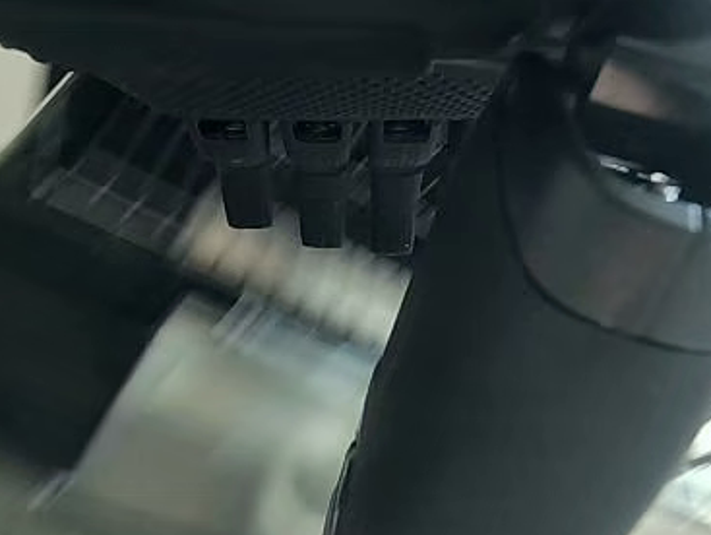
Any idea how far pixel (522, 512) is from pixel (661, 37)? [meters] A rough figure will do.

0.05 m

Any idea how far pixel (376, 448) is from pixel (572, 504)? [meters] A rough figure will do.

0.02 m

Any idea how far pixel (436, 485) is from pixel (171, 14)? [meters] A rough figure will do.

0.06 m

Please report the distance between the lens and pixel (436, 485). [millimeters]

65 mm

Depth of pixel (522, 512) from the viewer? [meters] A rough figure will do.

0.06 m

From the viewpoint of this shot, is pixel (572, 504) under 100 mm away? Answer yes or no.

yes

